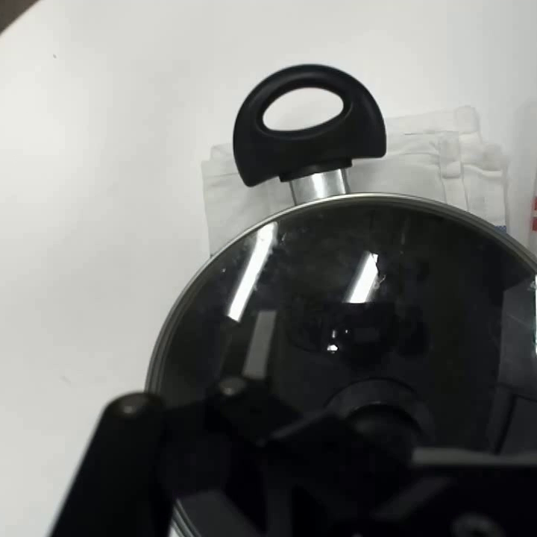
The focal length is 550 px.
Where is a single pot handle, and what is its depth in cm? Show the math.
Pixel: (313, 150)
Edge pixels: (233, 137), (377, 103)
Size in pixels = sqrt((377 - 233)^2 + (137 - 103)^2) = 148 px
True size: about 7.9 cm
Depth = focal length * true size / size in pixels = 550 * 7.9 / 148 = 29.4 cm
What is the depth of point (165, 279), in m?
0.416
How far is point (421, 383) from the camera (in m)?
0.300
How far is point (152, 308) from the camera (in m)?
0.418
